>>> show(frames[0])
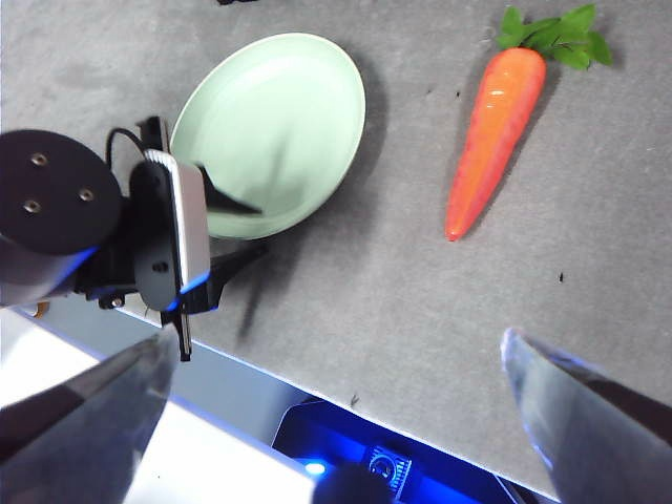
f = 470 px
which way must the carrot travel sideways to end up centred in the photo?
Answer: left
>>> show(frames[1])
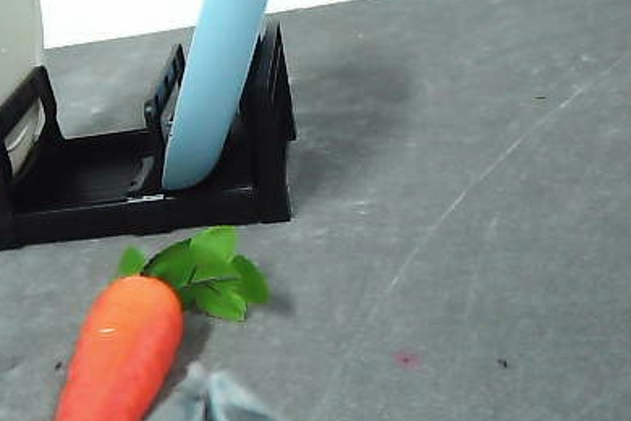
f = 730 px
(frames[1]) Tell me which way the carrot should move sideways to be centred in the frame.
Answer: right
